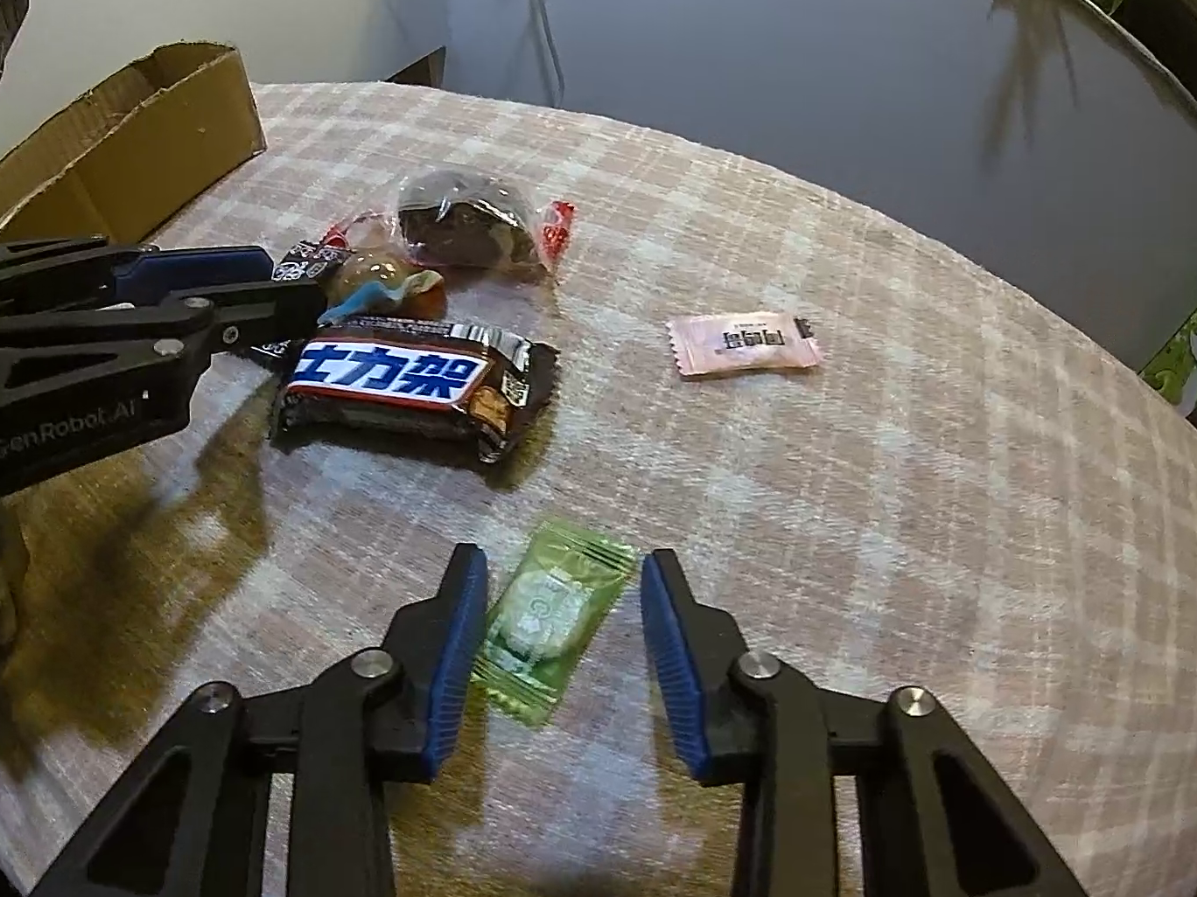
> Can you estimate how wide the green sachet actually is?
23 mm
> I'd like the distance from the camera to the pink wrapper.
158 mm
> depth from camera for the green sachet
125 mm
